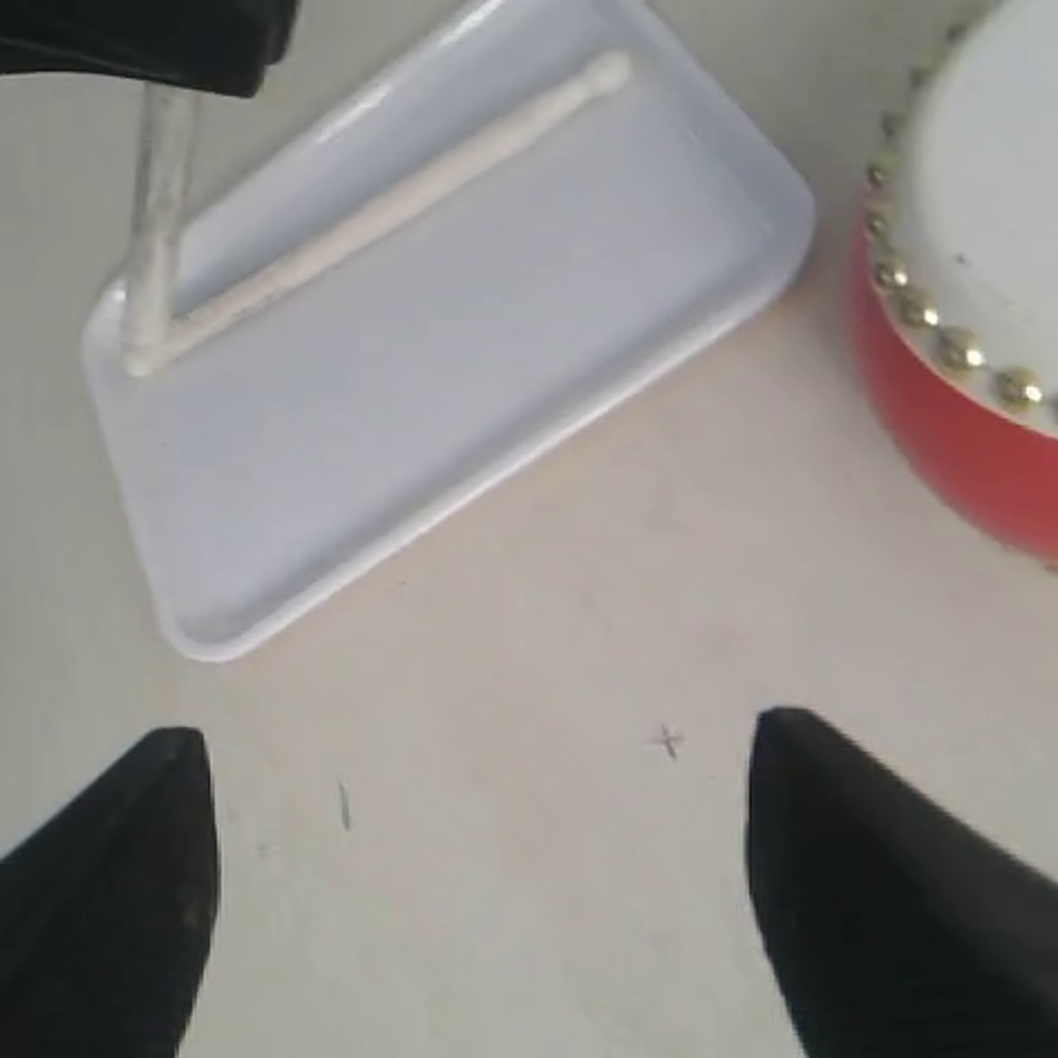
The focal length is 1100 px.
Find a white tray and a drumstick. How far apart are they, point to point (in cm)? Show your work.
White tray: pixel (303, 446), depth ≈ 40.4 cm
Drumstick: pixel (607, 72), depth ≈ 39.1 cm
Gap in the image plane ≈ 17.1 cm
Depth gap = 40.4 - 39.1 = 1.3 cm
Distance = sqrt(gap in the image plane^2 + depth gap^2) = sqrt(17.1^2 + 1.3^2) = 17.1 cm
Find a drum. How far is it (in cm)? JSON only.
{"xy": [1014, 289], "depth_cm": 20.1}
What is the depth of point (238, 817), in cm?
36.1
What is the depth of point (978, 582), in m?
0.284
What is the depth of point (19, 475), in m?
0.472
